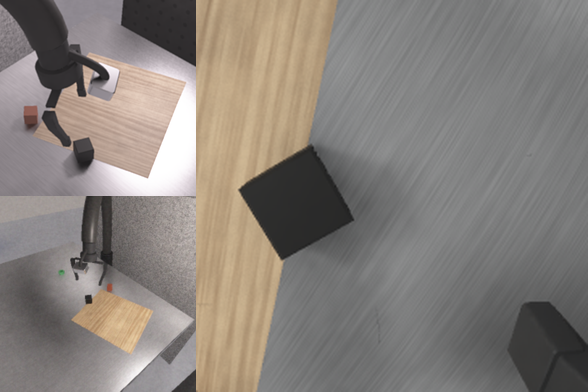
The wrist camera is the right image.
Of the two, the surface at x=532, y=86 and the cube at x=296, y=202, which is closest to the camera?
The cube at x=296, y=202 is closest.
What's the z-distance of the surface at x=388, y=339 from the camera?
22.0cm.
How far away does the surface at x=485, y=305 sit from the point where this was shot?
Maybe 22.6cm.
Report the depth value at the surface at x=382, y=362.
It's 22.1cm away.
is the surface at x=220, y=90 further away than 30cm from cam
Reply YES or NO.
NO.
